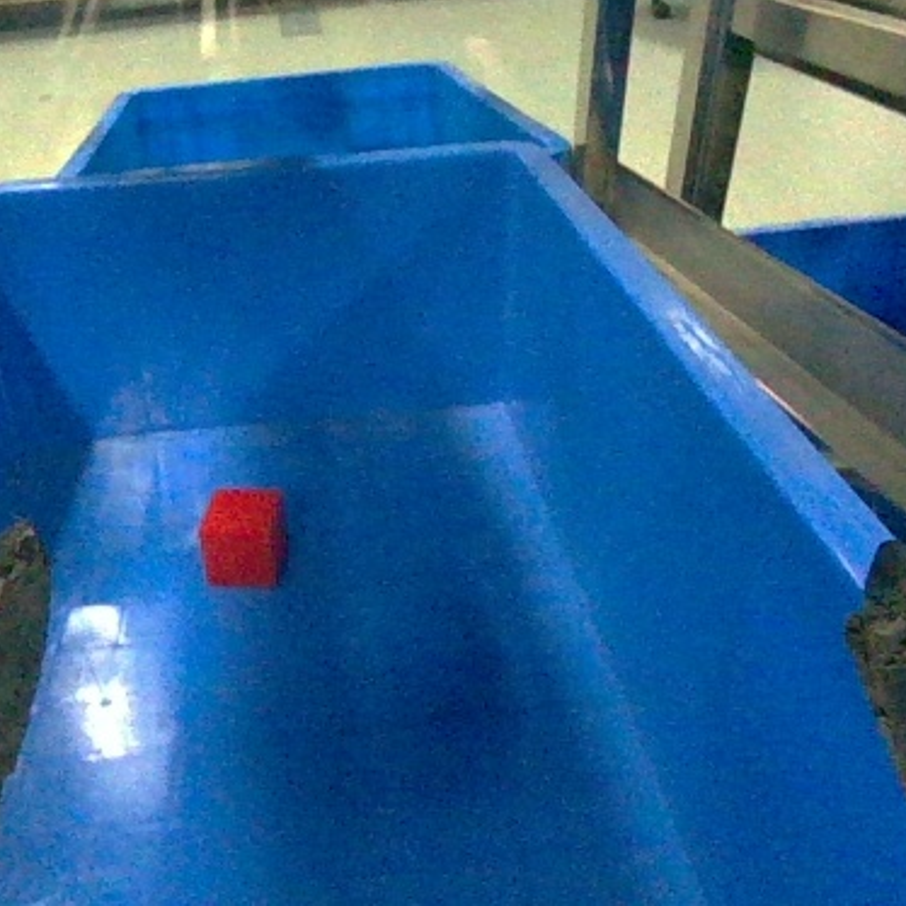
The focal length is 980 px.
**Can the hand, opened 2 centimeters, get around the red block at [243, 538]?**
No

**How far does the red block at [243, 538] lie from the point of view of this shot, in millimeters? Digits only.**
474

